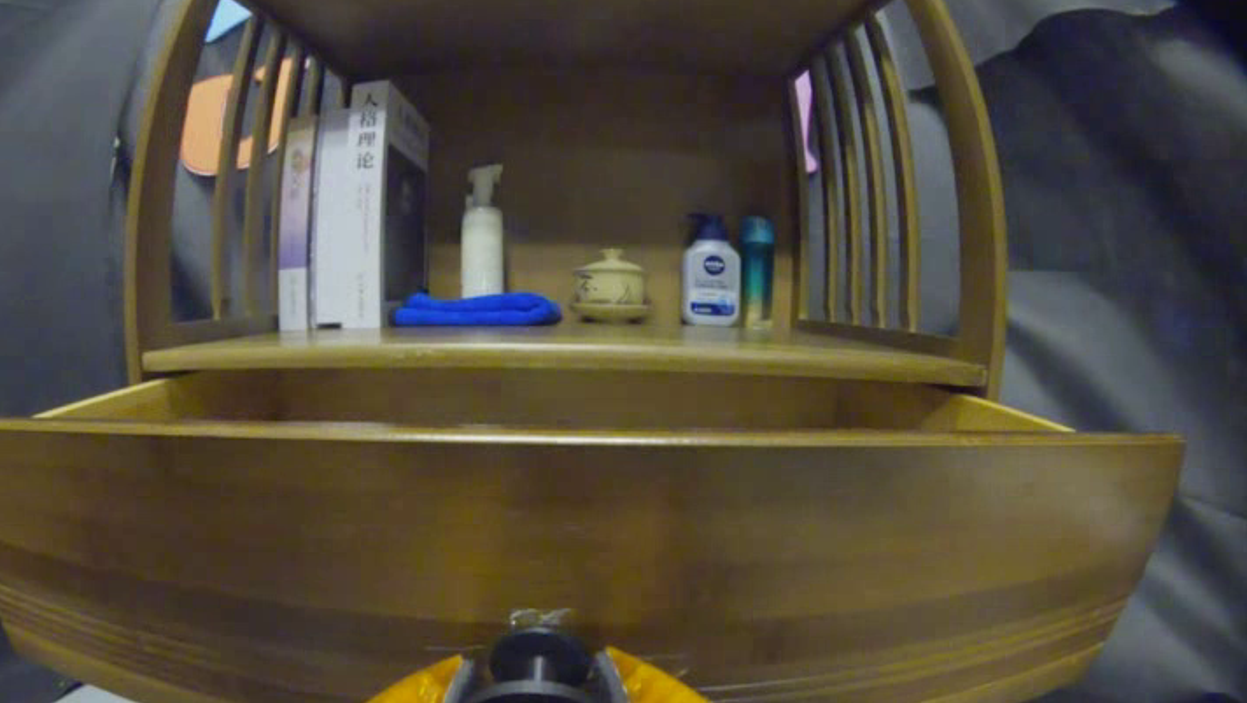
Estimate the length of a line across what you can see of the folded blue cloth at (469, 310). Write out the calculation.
True size: about 14.4 cm
Endpoints: (396, 310), (561, 310)
Apparent size = 561 - 396 = 165 px
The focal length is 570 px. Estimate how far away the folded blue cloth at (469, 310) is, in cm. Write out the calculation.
Distance = focal length * true size / apparent size = 570 * 14.4 / 165 = 49.7 cm
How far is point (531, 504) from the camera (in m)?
0.130
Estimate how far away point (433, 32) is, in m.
0.429
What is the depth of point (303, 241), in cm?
44.9
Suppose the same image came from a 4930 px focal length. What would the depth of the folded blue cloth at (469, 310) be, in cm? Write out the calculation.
Distance = focal length * true size / apparent size = 4930 * 14.4 / 165 = 430.3 cm
